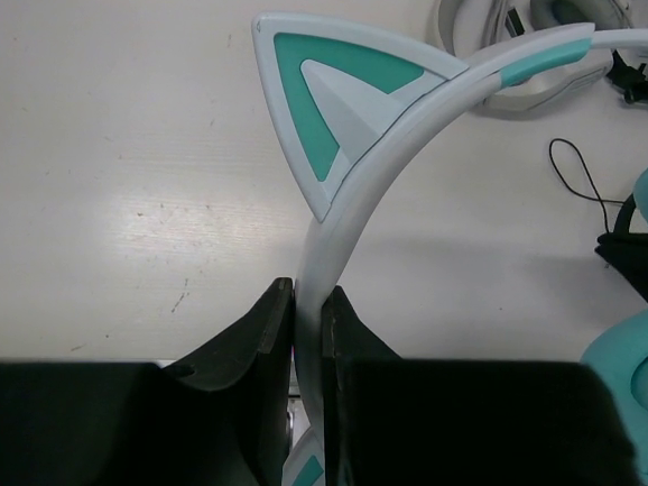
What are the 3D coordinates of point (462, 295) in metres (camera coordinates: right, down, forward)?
(0.168, 0.064, 0.534)

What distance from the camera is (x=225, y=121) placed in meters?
0.51

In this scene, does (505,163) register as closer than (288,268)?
No

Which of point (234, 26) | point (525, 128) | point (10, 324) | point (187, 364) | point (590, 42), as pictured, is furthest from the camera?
point (525, 128)

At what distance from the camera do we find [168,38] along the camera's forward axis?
51.0 centimetres

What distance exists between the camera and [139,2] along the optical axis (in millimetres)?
509

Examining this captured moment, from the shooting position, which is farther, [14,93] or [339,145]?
[14,93]

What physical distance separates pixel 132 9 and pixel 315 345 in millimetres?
534

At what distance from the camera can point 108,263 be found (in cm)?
48.9

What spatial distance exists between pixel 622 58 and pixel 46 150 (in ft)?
2.36

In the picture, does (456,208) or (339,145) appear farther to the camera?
(456,208)

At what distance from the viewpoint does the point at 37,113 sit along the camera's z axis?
1.604 feet

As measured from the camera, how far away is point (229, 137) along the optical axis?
51.2 cm

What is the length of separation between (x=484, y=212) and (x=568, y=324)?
0.18 metres

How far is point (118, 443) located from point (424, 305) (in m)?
0.52

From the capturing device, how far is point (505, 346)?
537 millimetres

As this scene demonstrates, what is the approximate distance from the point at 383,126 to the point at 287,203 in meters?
0.41

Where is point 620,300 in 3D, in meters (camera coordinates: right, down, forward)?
(0.380, 0.073, 0.557)

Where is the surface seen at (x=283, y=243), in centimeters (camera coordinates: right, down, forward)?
(-4.7, 0.0, 51.3)

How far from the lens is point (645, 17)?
580 millimetres

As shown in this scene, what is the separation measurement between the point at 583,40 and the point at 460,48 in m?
0.49

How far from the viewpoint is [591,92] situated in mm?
568

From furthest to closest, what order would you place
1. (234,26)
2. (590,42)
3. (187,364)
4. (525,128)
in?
(525,128) > (234,26) > (590,42) > (187,364)
